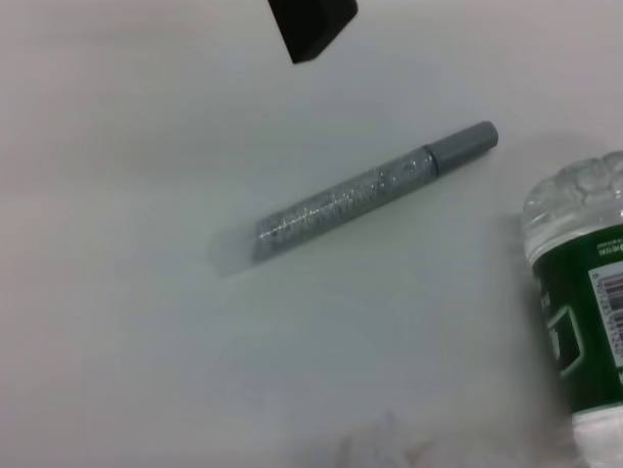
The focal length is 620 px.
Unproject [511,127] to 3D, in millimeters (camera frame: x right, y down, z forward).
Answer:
(89, -47, 275)

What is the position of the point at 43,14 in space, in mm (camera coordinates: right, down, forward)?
(-120, -98, 280)

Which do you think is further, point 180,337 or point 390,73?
point 390,73

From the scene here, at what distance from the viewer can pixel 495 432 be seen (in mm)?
221

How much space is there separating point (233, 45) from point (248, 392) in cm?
15.5

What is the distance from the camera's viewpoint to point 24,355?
220 mm

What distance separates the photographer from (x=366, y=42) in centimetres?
28.8

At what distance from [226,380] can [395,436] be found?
6.3 centimetres

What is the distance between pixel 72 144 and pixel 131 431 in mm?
118

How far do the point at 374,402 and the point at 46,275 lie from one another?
0.13 meters

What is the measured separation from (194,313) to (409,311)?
0.08 metres

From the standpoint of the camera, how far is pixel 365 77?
28.0cm

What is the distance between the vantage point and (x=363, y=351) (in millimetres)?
229

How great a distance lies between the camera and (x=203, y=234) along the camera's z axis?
0.24 m

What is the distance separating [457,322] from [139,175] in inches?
5.47

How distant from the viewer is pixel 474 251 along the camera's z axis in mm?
249

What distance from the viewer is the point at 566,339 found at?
20.3 cm

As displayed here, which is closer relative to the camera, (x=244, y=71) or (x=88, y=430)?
(x=88, y=430)

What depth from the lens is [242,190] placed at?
25.3 cm

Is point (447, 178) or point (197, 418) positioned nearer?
point (197, 418)

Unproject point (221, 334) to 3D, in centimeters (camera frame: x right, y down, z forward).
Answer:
(-3.3, 3.7, 22.8)

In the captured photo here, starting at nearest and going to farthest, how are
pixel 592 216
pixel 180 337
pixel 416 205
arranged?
pixel 592 216
pixel 180 337
pixel 416 205

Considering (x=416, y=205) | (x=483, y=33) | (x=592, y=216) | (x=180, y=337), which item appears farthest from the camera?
(x=483, y=33)
